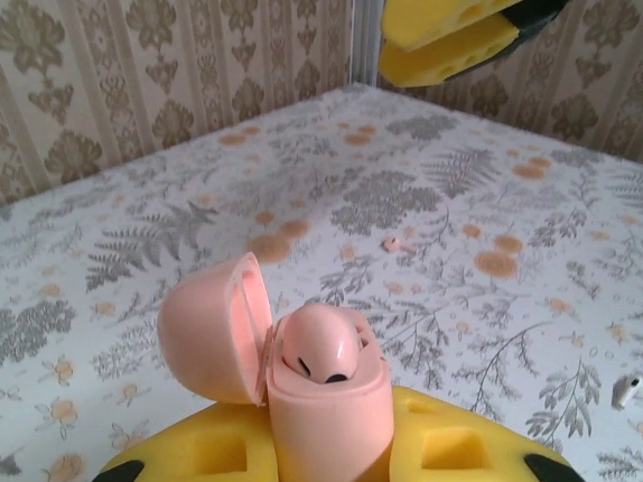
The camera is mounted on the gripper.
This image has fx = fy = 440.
[request] What distance is the spot at <127, 53> from the camera at in cm? Don't use digits.
[reply] Fifty-three centimetres
[request] Tell me how far into the scene the spot at <369, 470> sits, measured from the camera. Use cm. Don't use digits.
[reply] Six centimetres
[request] Check: the case at <326, 428> nearer than 10 centimetres to camera?
[reply] Yes
[request] The spot at <406, 235>: how much farther than the spot at <505, 54> in cm? Don't use digits.
[reply] Twenty-four centimetres
[request] how far between the spot at <406, 235> and the case at <326, 428>
Use cm. Don't use digits.
[reply] Forty centimetres
[request] Say whether the spot at <471, 455> is located less than 15 centimetres from the camera that shot this.
[reply] Yes
[request] Check whether the distance from the camera to the spot at <119, 56> exceeds 70 centimetres.
[reply] No
